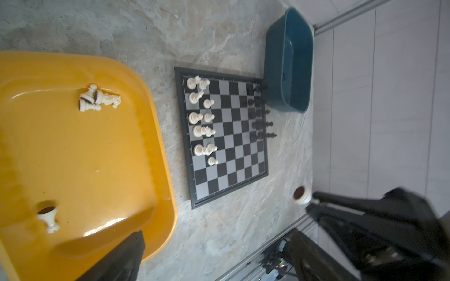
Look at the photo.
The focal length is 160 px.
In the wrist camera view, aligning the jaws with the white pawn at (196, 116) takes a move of 0.034 metres to the left and 0.012 metres up.
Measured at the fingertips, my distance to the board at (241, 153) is 0.297 metres.
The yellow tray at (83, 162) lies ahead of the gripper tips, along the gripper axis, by 0.129 metres.
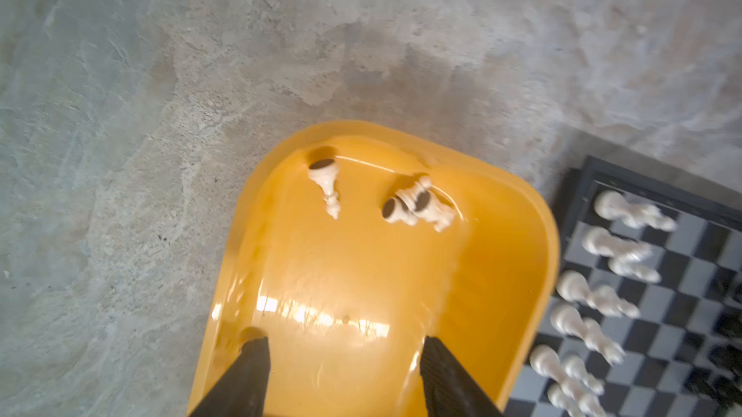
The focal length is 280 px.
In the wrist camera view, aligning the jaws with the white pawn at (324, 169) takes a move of 0.011 metres to the left and 0.023 metres up.
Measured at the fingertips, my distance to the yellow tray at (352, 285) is 0.108 metres.
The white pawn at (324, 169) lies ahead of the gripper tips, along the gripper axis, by 0.094 metres.
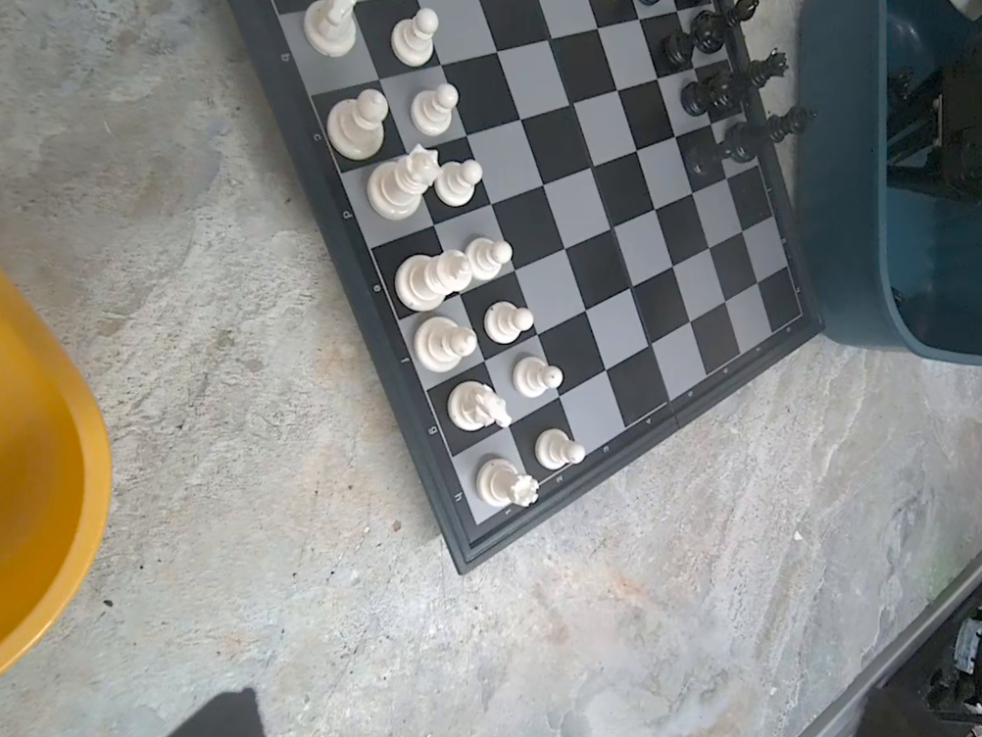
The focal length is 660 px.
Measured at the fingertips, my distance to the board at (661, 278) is 0.250 metres.
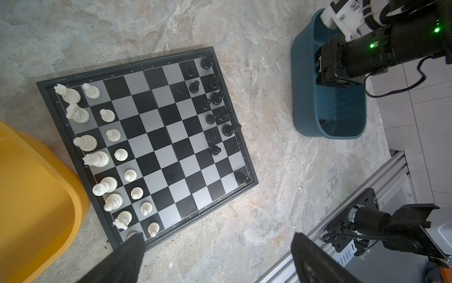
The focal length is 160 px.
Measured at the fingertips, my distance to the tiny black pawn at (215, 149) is 0.180 metres.
